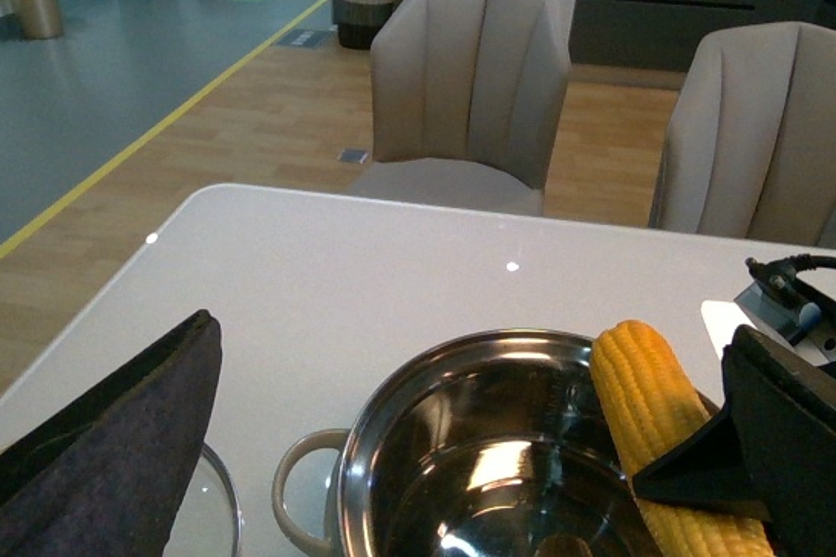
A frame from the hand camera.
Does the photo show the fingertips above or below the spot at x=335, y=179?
Below.
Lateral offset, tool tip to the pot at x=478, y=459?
Right: 3.5 cm.
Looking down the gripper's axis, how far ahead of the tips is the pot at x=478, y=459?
19.7 cm.
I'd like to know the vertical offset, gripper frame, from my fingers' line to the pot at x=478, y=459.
Down: 28.6 cm.
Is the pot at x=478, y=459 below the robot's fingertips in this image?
Yes.
